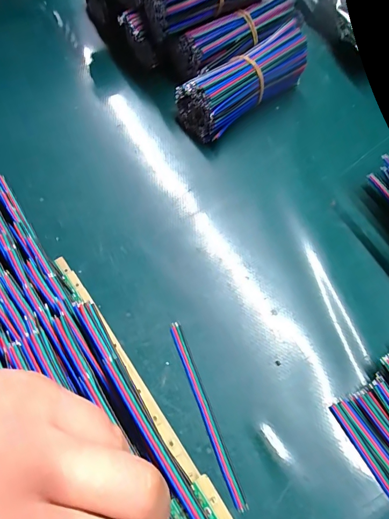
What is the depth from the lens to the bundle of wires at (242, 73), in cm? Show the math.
Opposite edges: (179, 122), (307, 45)
Actual size across the line of sight ≈ 11.1 cm
Size in the image = √((307 - 179)² + (122 - 45)²) = 149 px
Focal length ≈ 360 px
Depth = focal length · actual size / size in the image = 360 · 11.1 / 149 = 26.8 cm
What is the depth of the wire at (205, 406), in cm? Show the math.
Opposite edges: (173, 323), (243, 512)
Actual size across the line of sight ≈ 10.9 cm
Size in the image = √((243 - 173)² + (512 - 323)²) = 202 px
Depth = focal length · actual size / size in the image = 360 · 10.9 / 202 = 19.4 cm
